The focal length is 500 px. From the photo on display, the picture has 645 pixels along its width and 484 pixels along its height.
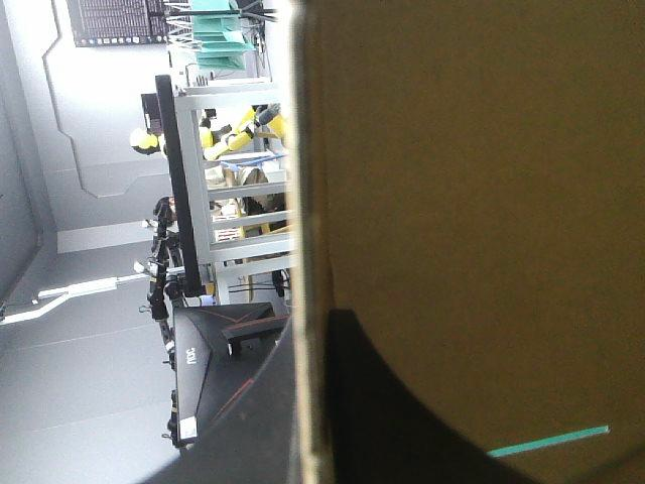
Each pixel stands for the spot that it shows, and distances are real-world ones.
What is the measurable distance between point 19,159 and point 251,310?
3.682 metres

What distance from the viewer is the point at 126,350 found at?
4049 mm

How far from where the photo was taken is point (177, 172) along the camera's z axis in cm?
207.1

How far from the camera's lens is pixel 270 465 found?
61 mm

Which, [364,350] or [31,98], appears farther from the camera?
[31,98]

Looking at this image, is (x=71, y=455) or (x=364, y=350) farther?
(x=71, y=455)

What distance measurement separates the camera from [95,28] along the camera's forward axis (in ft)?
14.970

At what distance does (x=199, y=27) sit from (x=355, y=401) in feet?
10.882

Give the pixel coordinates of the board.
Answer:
(474, 182)

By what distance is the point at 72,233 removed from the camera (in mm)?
5245

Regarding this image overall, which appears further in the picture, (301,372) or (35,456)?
(35,456)

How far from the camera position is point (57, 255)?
5255 mm

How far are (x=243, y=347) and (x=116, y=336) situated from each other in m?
2.738

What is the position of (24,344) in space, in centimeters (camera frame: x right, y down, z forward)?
(-241.5, 104.8, 414.4)

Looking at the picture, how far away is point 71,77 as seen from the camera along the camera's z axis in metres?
4.666

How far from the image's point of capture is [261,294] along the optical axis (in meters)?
3.084

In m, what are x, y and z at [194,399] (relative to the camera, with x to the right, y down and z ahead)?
(-0.409, 0.602, 1.650)

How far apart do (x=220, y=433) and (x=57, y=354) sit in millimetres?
4584
